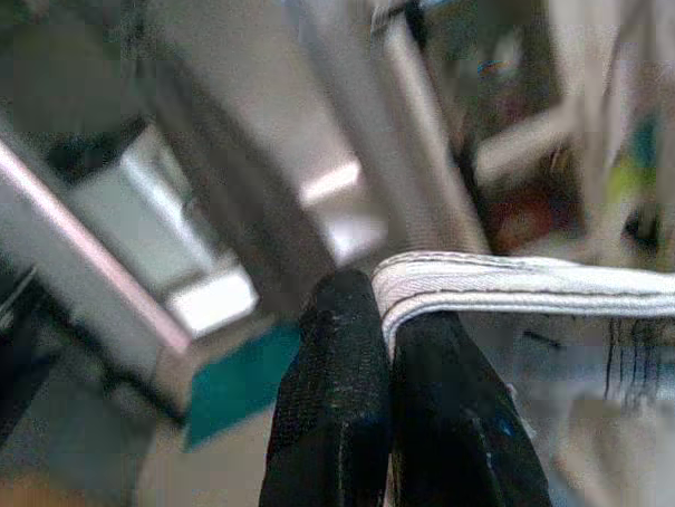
what depth is the point at <195, 169> at
Answer in a sentence.
=> The point at <195, 169> has a depth from the camera of 108.2 cm.
what depth is the point at <460, 209> at
Answer in a sentence.
=> The point at <460, 209> has a depth from the camera of 97.2 cm.
what depth is the point at <451, 61> at
Answer in a sentence.
=> The point at <451, 61> has a depth from the camera of 94.4 cm.
what depth is the point at <440, 335> at
Answer in a sentence.
=> The point at <440, 335> has a depth from the camera of 6.9 cm.
what depth is the point at <452, 333> at
Answer in a sentence.
=> The point at <452, 333> has a depth from the camera of 7.0 cm.
what depth is the point at <441, 162> at
Answer in a sentence.
=> The point at <441, 162> has a depth from the camera of 92.0 cm.
